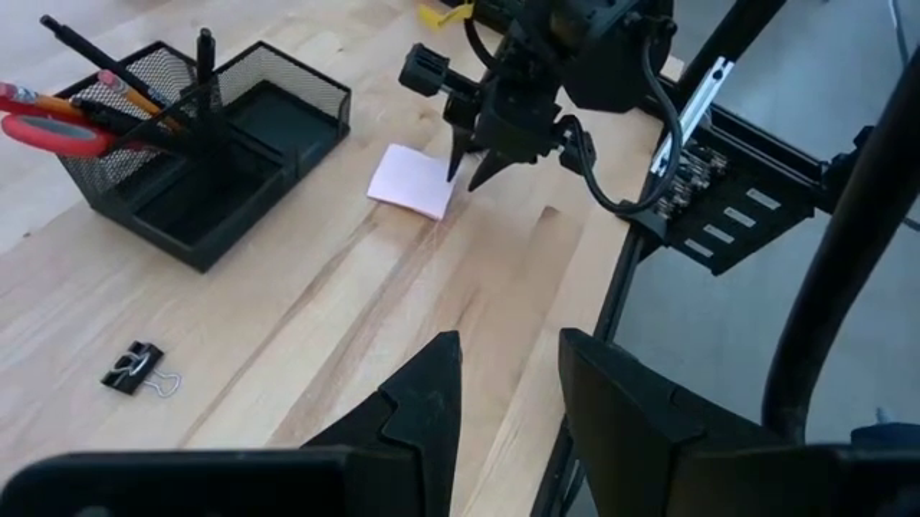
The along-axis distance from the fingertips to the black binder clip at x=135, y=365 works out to 16.5 centimetres.
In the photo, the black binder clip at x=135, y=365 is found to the left of the gripper.
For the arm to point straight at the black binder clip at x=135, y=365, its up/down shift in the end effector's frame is 11.1 centimetres down.
